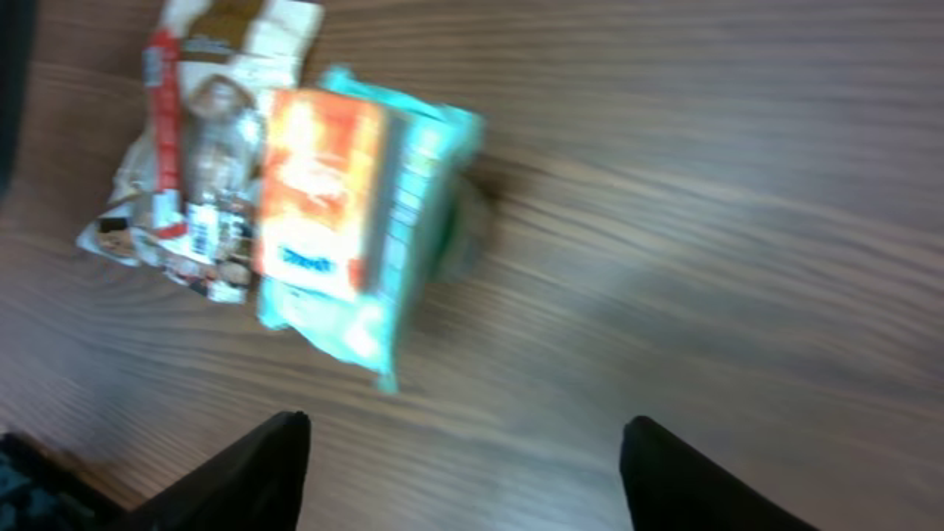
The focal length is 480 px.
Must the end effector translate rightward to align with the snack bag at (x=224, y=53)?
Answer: No
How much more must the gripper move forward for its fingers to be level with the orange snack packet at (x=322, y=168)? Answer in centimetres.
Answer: 10.9
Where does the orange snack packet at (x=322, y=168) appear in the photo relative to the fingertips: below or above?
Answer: Above
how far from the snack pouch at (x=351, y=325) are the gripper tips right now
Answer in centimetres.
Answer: 12.9
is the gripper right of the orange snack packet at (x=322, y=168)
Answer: Yes
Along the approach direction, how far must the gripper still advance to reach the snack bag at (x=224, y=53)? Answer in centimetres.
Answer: 30.5
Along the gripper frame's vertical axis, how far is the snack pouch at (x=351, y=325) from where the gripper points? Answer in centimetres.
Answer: down 4.2
